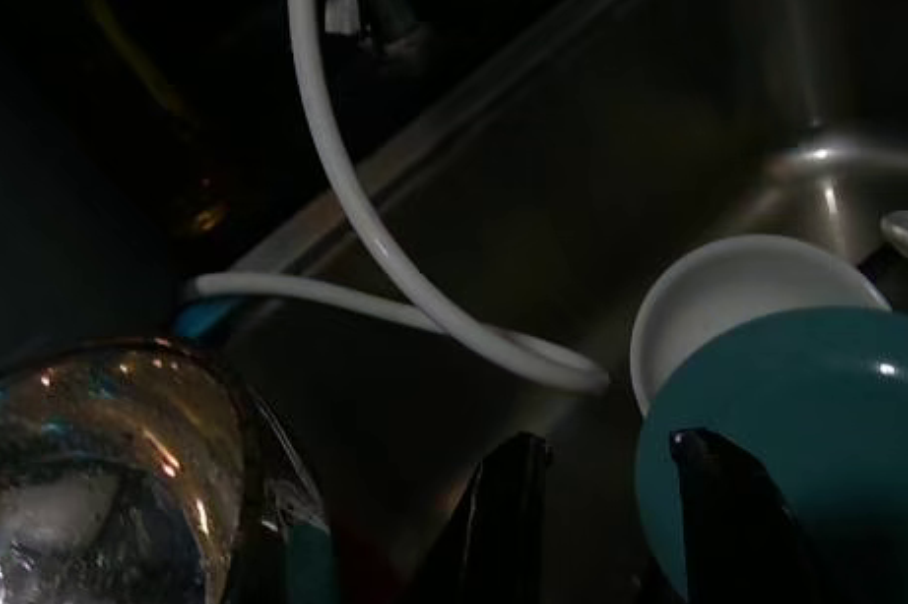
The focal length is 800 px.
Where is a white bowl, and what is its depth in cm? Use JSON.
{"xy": [735, 280], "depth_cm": 46.2}
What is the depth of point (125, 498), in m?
0.183
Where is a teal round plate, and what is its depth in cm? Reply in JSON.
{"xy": [867, 408], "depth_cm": 40.8}
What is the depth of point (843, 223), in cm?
52.6
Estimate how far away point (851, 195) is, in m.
0.538
